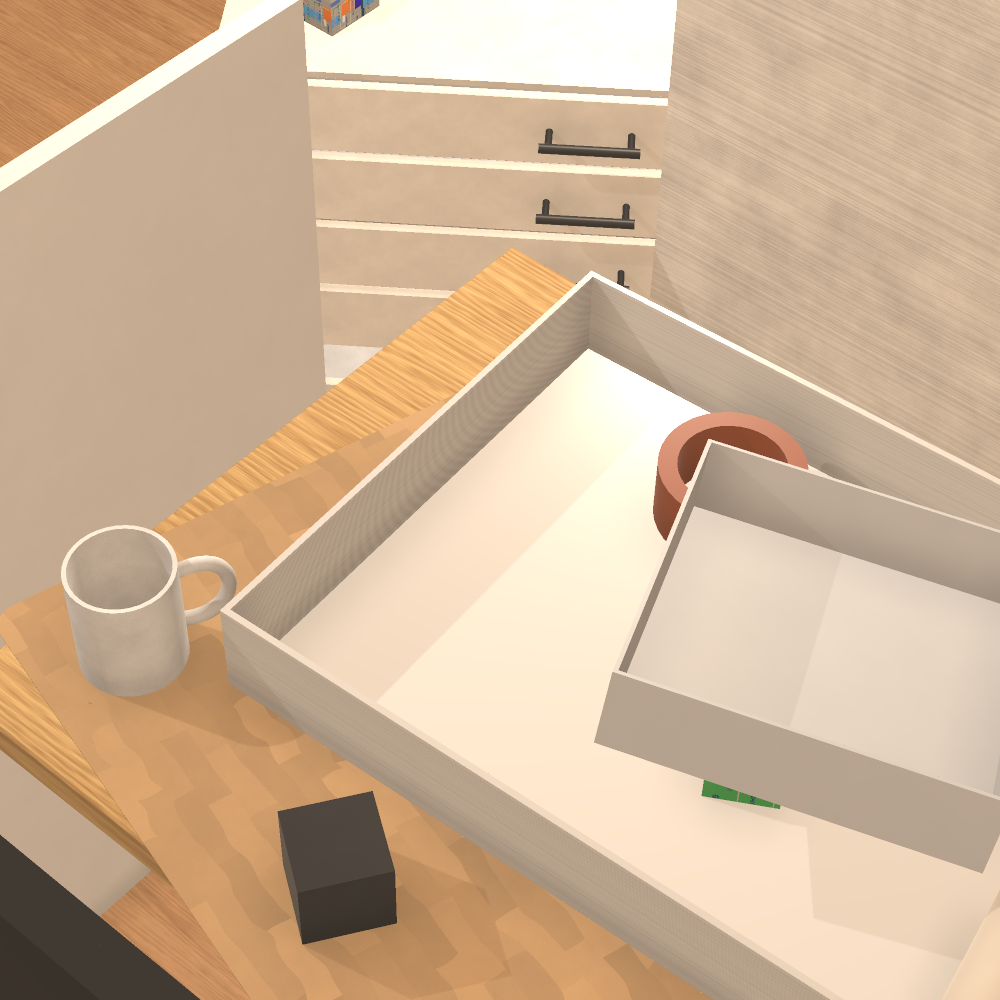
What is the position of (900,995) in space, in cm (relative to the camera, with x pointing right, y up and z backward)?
(23.3, -28.9, -127.5)

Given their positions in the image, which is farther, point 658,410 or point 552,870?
point 658,410

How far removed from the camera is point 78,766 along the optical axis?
137.7cm

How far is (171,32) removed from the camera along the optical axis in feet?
10.536

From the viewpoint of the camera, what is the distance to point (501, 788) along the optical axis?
4.201 feet

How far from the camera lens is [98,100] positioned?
310.2 centimetres

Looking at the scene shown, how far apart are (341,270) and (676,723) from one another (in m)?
1.378

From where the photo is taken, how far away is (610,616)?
1461 mm

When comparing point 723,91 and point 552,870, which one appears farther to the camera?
point 723,91

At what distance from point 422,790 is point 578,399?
37.2 centimetres

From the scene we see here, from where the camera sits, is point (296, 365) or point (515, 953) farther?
point (296, 365)

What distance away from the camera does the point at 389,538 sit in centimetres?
150.3

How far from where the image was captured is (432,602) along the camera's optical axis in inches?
57.72

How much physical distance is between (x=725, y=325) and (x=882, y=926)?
0.754 metres

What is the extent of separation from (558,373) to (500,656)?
26.4 cm

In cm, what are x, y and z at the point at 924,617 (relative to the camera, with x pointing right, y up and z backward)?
(27.2, -7.5, -140.3)

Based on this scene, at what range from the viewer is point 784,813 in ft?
4.455

